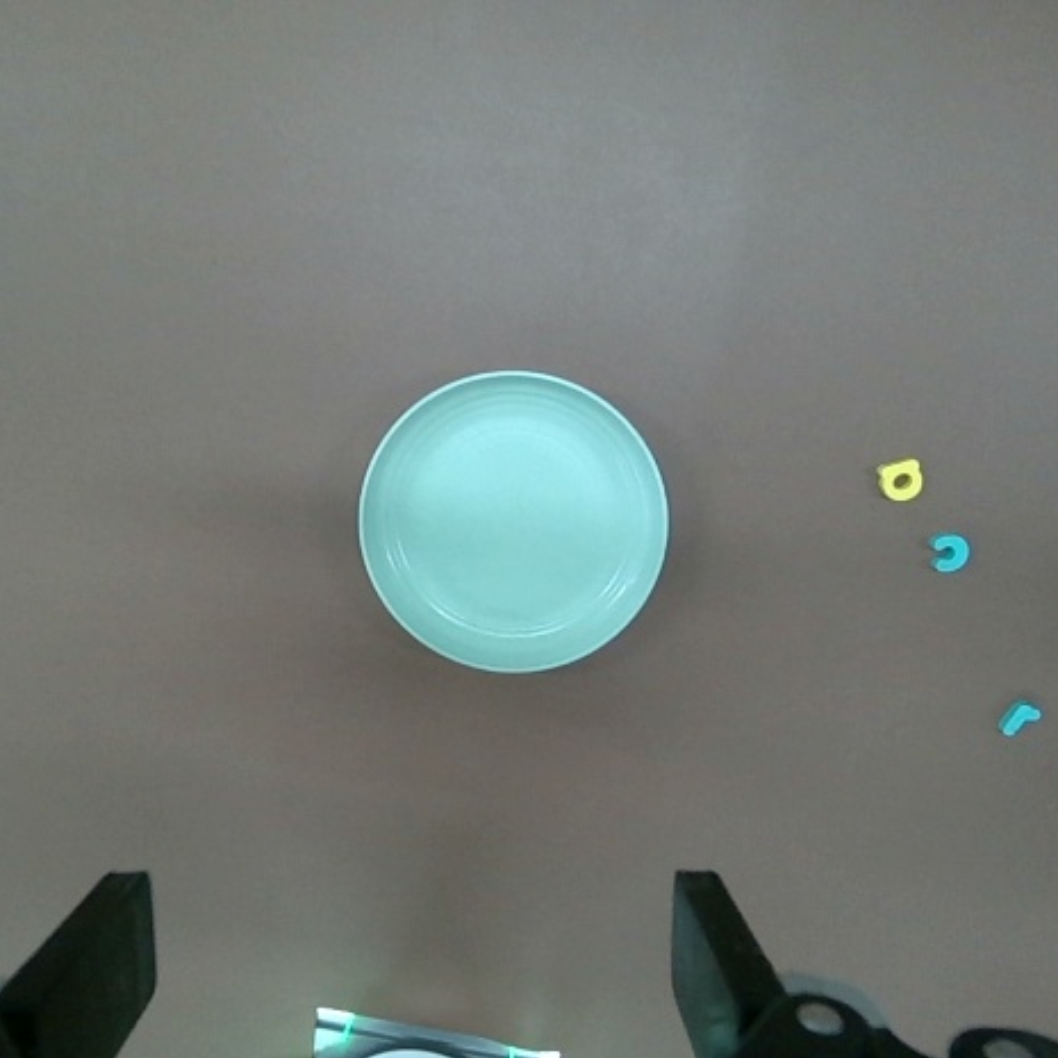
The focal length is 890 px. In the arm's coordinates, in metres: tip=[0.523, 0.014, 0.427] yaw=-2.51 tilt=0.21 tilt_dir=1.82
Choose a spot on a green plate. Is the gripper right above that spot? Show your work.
Green plate: at (513, 506)
Spot straight below the gripper: (508, 466)
Offset right in the picture: about 0.003 m
Offset up in the picture: about -0.026 m
Picture right, in the arm's axes = (cos(yaw), sin(yaw)) = (cos(-2.51), sin(-2.51)) = (-0.807, -0.590)
Picture up, in the arm's axes = (-sin(yaw), cos(yaw)) = (0.590, -0.807)
Move = offset right * picture right + offset up * picture up = 0.003 * (-0.807, -0.590) + (-0.026) * (0.590, -0.807) = (-0.018, 0.019) m
Goal = tip + move = (0.523, 0.014) + (-0.018, 0.019) = (0.505, 0.033) m
Length of the move = sqrt((-0.018)^2 + 0.019^2) = 0.026 m
Lined up (within 0.02 m)? 0.026 >= 0.02, so no
